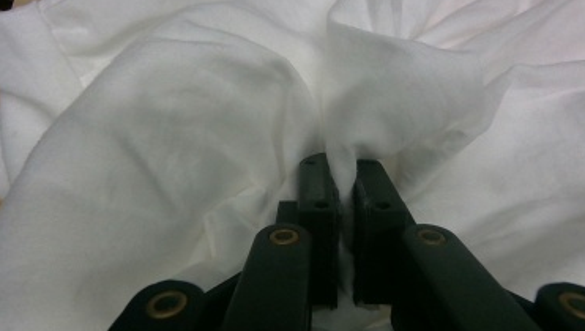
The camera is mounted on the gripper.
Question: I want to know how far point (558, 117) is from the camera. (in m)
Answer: Approx. 0.121 metres

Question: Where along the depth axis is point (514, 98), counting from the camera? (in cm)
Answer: Approx. 12.7 centimetres

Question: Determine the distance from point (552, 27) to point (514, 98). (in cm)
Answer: Approx. 4.9 centimetres

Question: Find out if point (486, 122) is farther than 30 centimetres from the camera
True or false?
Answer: False

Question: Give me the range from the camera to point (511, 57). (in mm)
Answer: Approx. 139 millimetres

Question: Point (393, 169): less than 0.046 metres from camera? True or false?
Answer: False

